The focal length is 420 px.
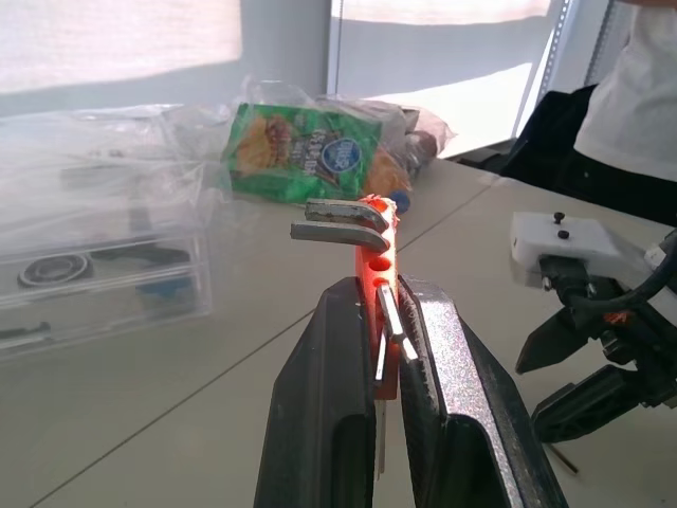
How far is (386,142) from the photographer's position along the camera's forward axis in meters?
0.565

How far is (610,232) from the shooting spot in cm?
22.8

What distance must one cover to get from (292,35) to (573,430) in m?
0.931

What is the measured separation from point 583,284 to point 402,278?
0.524 ft

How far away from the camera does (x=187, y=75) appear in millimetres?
774

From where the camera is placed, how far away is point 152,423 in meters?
0.253

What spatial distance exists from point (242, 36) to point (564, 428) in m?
0.858

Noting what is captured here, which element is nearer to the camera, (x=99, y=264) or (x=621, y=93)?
(x=99, y=264)

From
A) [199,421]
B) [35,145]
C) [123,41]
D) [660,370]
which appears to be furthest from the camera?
[123,41]

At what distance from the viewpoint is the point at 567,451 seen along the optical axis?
252mm

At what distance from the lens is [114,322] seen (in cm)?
31.8

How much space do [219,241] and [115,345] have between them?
0.109 metres

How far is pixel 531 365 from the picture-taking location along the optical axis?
258 mm

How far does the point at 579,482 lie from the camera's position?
23.7cm

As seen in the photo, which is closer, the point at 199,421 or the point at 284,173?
the point at 199,421

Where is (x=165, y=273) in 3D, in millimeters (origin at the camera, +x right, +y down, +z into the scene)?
(-132, 14, 321)

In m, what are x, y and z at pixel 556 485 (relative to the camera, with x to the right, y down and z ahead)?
(0.030, 0.031, 0.056)

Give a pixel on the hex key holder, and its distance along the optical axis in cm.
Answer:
[378,265], 9.0 cm
